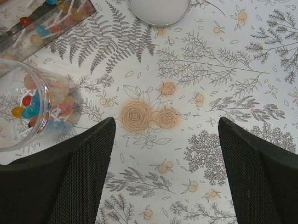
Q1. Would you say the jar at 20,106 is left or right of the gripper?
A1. Left

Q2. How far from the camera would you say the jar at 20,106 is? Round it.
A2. About 0.27 meters

